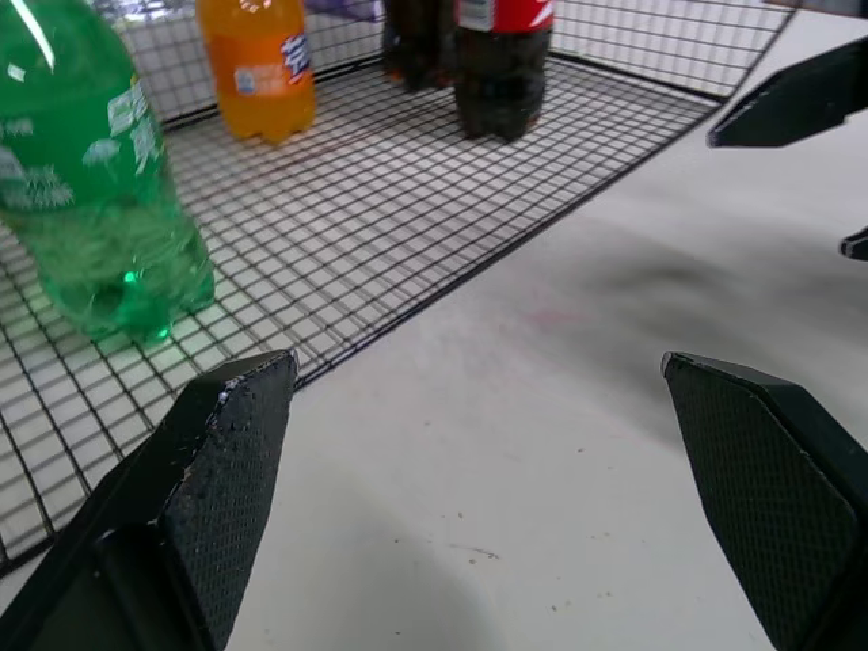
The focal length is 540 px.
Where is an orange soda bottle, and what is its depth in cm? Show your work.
Position in the image: (254, 37)
Edges: (214, 75), (309, 61)
Size in pixels = sqrt((309 - 214)^2 + (75 - 61)^2) = 96 px
Actual size ≈ 5.6 cm
Distance from the camera = focal length * actual size / size in pixels = 540 * 5.6 / 96 = 31.5 cm
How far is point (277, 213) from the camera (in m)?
0.287
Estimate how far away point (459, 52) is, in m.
0.319
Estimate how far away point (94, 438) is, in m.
0.184
